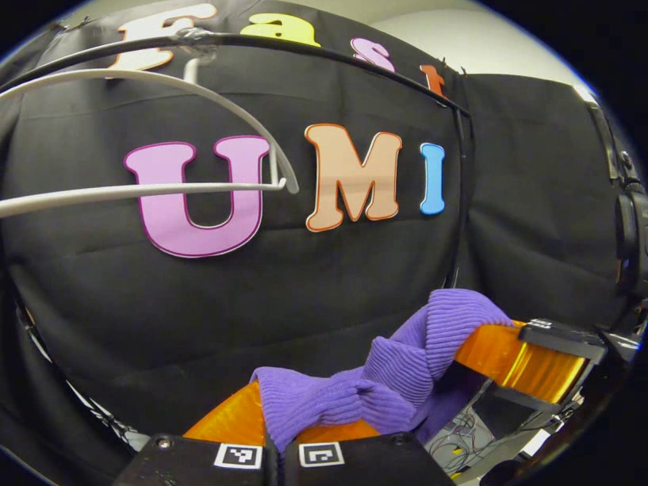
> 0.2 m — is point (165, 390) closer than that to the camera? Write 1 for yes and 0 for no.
0
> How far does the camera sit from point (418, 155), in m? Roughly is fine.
In camera coordinates, point (418, 155) has a depth of 0.78 m.
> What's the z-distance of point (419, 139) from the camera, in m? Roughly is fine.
The camera sees point (419, 139) at a depth of 0.78 m.
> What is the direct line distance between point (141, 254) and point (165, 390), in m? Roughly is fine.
Point (141, 254) and point (165, 390) sit about 0.40 m from each other.
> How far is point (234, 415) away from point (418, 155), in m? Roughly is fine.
The straight-line distance between point (234, 415) and point (418, 155) is 0.90 m.
